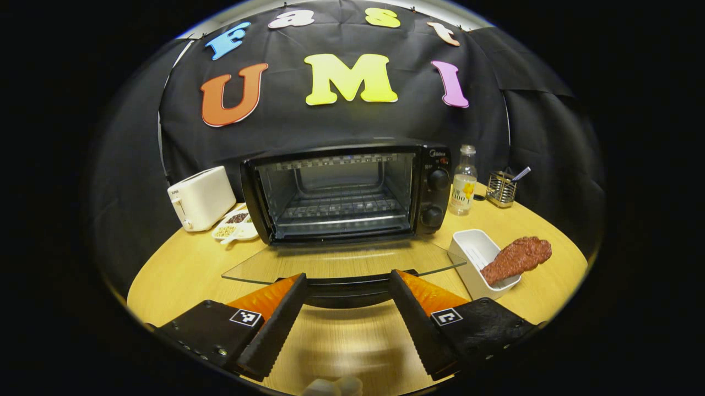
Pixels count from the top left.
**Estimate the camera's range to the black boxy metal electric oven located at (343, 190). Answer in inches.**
Around 19.3 in.

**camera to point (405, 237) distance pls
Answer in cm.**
Around 30.6 cm.

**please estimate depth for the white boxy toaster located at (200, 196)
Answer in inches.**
Looks like 14.1 in.

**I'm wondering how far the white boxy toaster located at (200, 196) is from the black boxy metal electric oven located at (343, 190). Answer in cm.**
Estimated: 42.0 cm.

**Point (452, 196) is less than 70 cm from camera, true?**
Yes.

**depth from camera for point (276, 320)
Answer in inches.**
I'd estimate 2.7 in.

